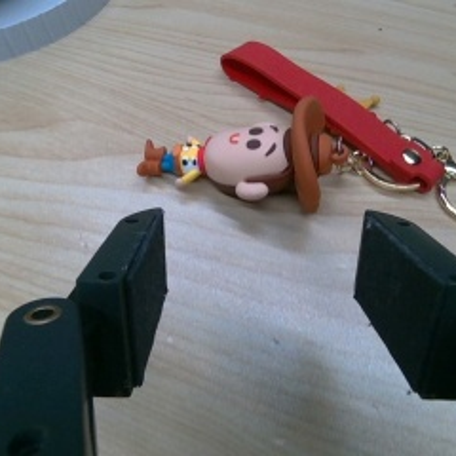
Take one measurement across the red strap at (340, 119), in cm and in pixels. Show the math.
True span ≈ 10.3 cm
Edges: (231, 51), (438, 180)
Span in the image = √((438 - 231)² + (180 - 51)²) = 244 px
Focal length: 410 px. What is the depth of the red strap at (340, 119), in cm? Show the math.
Depth = focal length × true span / span in the image = 410 × 10.3 / 244 = 17.3 cm
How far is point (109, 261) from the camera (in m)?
0.076
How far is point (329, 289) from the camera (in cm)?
13.8
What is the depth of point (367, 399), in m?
0.120
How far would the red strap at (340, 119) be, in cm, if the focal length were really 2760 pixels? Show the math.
Depth = focal length × true span / span in the image = 2760 × 10.3 / 244 = 116.5 cm
